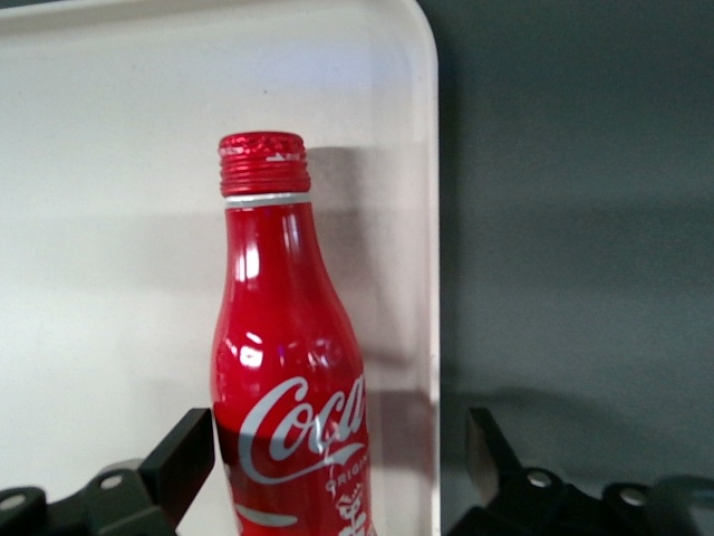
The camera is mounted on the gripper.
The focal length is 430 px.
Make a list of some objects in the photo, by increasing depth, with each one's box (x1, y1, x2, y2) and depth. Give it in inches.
1. red Coca-Cola bottle: [211, 132, 375, 536]; 5.0 in
2. white plastic tray: [0, 0, 438, 536]; 7.2 in

